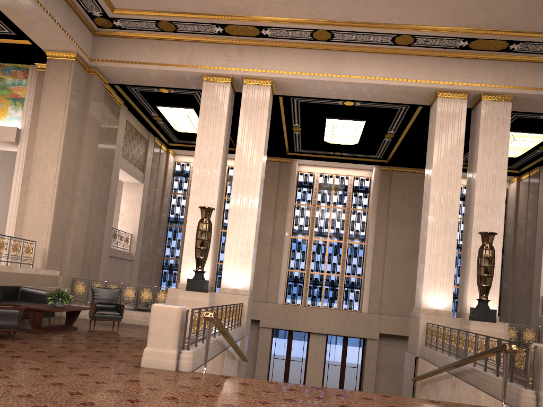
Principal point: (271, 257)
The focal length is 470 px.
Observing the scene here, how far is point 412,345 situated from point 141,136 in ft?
36.8

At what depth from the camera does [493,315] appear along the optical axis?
30.7 feet

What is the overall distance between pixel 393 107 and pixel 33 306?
10.2 meters

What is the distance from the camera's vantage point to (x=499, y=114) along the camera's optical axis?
11.1 metres

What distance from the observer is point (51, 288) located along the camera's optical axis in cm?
1093

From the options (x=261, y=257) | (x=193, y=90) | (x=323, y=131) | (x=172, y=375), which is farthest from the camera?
(x=261, y=257)

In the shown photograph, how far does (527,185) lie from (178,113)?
1249 centimetres

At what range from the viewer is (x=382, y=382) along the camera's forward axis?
1762 cm

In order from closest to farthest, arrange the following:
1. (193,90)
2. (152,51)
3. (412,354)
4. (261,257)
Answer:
(412,354), (152,51), (193,90), (261,257)

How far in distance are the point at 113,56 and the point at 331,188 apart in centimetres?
969

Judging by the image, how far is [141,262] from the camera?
17.1 meters

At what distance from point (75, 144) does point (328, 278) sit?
10488mm

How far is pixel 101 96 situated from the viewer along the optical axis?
12446 mm

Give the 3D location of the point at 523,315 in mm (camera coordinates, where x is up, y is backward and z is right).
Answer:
(-2039, -16278, 8785)

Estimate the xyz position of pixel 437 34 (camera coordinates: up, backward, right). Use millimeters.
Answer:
(4998, -10492, 3722)

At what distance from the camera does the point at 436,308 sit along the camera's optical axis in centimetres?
1088

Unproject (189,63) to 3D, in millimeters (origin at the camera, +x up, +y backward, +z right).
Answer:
(4827, -11630, -2053)

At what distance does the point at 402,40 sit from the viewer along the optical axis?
1086cm

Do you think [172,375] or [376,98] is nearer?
[172,375]

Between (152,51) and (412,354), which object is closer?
(412,354)

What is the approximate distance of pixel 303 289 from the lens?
60.6 feet

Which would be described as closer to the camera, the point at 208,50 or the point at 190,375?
the point at 190,375

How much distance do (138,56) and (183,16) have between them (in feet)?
5.54
